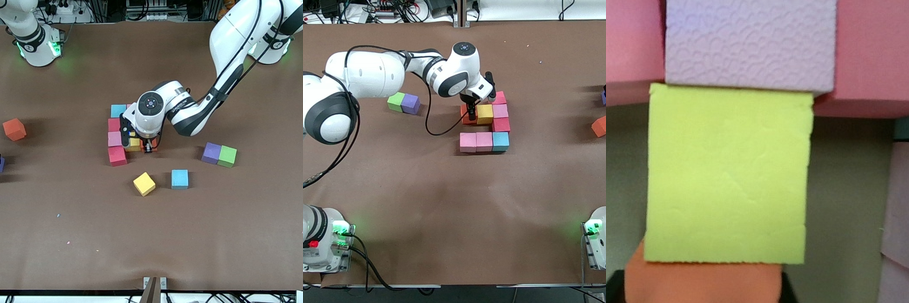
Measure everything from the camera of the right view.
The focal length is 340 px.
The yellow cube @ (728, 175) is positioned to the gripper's right.
